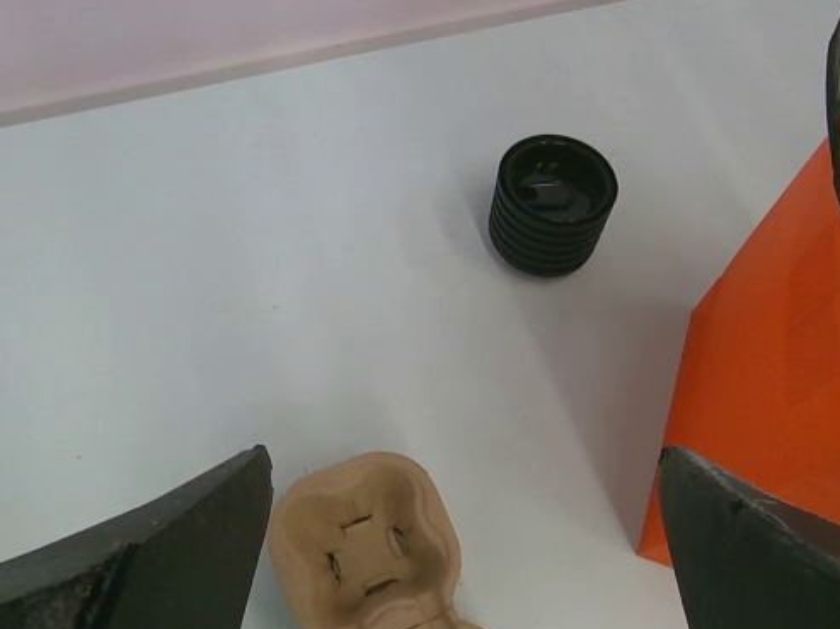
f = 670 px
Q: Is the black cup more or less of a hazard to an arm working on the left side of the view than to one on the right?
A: less
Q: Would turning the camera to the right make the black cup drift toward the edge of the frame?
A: no
